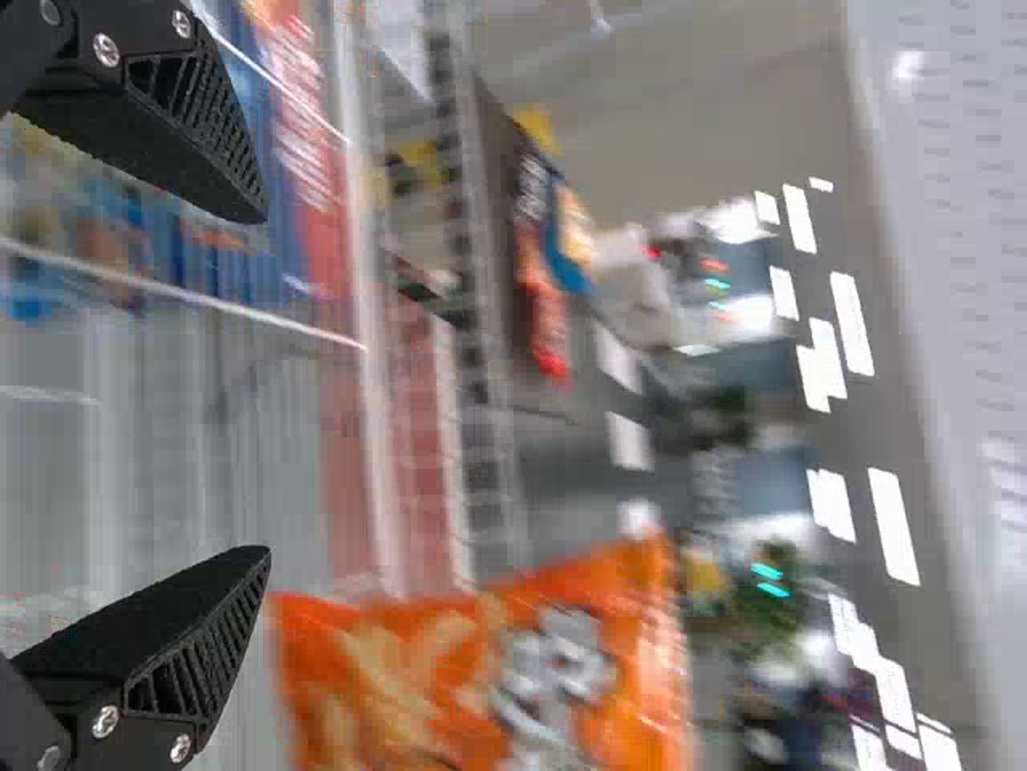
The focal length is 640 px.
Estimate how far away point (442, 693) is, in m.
0.311
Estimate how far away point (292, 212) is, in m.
0.444
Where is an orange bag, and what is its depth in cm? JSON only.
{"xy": [554, 670], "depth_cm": 32.5}
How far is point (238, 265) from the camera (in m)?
0.414
